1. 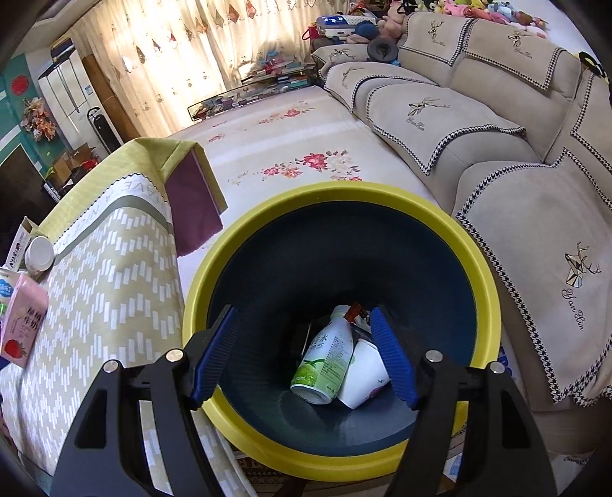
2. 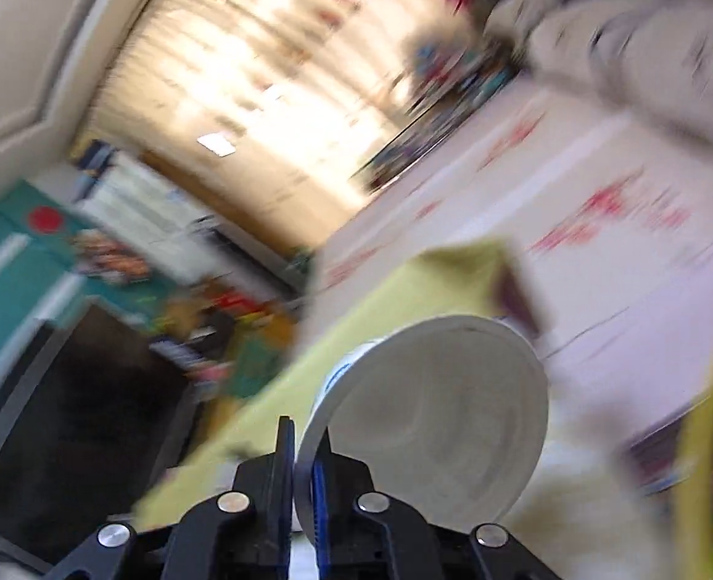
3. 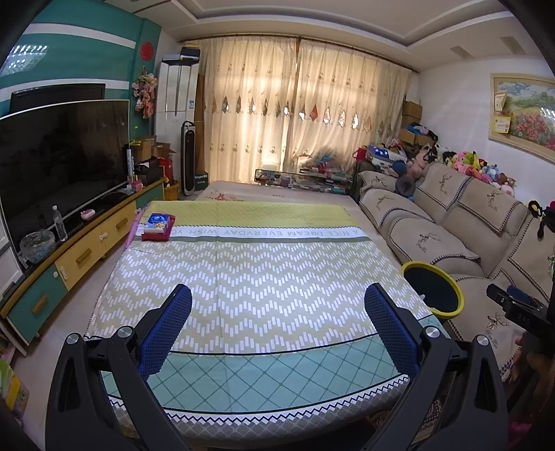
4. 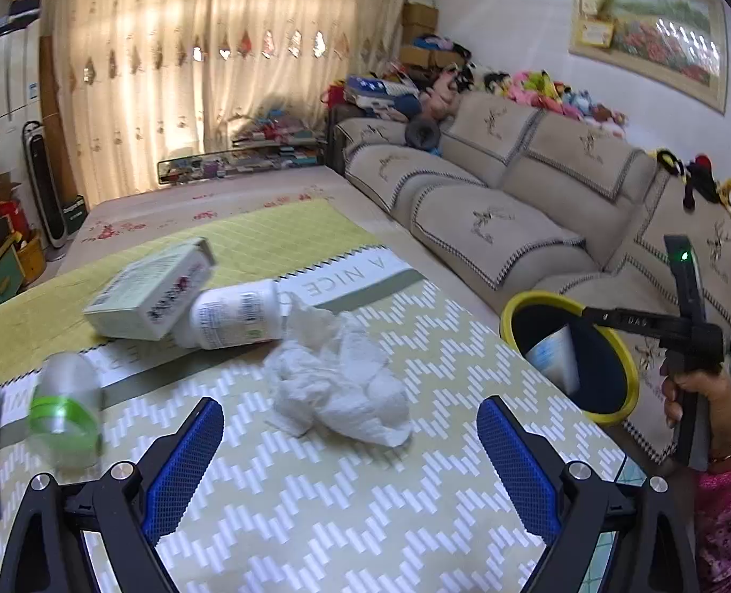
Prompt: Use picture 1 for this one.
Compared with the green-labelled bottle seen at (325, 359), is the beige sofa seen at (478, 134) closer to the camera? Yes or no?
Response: No.

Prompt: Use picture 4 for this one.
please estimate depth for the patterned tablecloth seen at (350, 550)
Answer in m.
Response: 0.140

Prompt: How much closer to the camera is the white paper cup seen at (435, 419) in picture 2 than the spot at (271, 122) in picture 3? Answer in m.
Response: 2.558

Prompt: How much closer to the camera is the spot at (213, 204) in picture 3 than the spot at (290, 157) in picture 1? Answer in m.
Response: 0.520

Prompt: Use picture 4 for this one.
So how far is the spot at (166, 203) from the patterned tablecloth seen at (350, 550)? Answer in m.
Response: 2.098

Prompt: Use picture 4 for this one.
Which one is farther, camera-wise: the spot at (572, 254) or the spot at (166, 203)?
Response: spot at (166, 203)

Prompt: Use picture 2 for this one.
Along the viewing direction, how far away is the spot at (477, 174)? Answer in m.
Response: 1.537

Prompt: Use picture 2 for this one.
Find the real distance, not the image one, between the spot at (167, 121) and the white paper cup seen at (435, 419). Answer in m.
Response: 2.963

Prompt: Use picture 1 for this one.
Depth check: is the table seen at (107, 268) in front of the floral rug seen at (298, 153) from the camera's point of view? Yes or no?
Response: Yes.

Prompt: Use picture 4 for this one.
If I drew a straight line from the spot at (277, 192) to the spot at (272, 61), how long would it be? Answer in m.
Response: 1.265

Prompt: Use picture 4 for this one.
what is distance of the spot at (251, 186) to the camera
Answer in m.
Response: 1.909

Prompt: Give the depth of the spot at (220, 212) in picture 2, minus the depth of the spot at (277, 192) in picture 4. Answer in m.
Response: 0.737

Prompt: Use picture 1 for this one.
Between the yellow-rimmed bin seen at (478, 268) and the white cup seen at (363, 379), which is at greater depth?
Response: white cup

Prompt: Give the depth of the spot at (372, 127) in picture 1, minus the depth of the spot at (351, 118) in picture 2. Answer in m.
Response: -1.469

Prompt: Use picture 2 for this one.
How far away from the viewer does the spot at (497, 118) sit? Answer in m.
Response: 1.695

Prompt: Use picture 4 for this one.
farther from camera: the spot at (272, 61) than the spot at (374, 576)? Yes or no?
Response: Yes.

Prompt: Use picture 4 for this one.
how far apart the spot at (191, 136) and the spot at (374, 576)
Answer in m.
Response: 2.836

